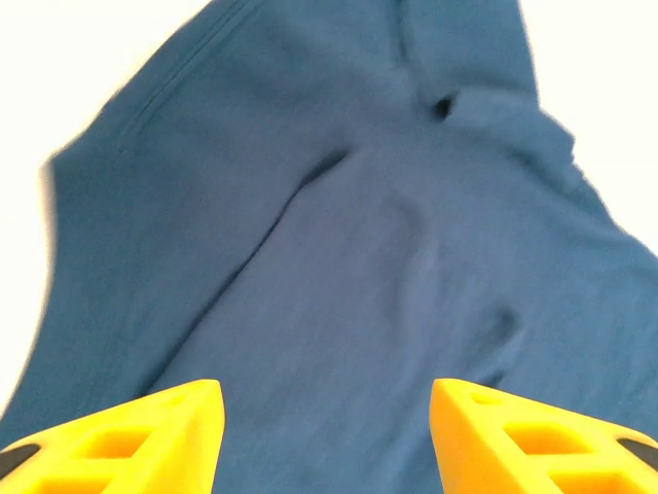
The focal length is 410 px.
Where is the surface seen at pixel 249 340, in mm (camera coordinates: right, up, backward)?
(-32, -39, -174)

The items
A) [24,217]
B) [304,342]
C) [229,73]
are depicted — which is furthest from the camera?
[304,342]

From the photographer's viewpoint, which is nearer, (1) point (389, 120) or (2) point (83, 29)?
(2) point (83, 29)

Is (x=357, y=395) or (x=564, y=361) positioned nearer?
(x=357, y=395)

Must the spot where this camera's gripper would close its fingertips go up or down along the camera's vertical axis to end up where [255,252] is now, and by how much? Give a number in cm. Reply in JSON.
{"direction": "up", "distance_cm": 3.3}

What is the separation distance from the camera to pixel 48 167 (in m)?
0.136

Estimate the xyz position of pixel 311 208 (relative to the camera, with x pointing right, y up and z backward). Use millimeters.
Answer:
(-6, 18, -184)

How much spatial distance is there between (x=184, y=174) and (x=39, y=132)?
0.158 ft

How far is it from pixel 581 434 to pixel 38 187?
163mm

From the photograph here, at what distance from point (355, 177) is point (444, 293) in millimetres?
86

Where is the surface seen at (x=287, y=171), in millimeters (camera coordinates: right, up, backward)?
(-16, 34, -178)

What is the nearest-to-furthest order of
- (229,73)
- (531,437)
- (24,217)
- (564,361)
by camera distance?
1. (531,437)
2. (24,217)
3. (229,73)
4. (564,361)

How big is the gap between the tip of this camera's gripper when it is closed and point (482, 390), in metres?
0.034

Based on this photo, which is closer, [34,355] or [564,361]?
[34,355]

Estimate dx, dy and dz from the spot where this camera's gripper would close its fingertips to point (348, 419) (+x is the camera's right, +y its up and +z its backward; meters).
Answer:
(0.012, -0.050, -0.108)

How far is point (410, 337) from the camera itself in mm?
217

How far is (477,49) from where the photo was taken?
0.747 ft

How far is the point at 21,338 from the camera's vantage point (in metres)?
0.135

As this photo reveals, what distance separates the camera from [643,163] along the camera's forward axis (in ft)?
1.058

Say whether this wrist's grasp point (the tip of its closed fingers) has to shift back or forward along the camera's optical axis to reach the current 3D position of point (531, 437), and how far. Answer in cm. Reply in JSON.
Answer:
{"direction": "back", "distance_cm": 2.1}

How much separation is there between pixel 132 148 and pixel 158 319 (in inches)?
2.56

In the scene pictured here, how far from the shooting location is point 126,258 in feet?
0.490

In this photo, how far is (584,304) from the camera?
0.967 feet

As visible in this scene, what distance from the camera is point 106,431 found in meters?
0.070

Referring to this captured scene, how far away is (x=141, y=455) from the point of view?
0.061m

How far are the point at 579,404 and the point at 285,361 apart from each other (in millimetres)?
247

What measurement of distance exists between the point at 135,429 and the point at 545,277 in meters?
0.271
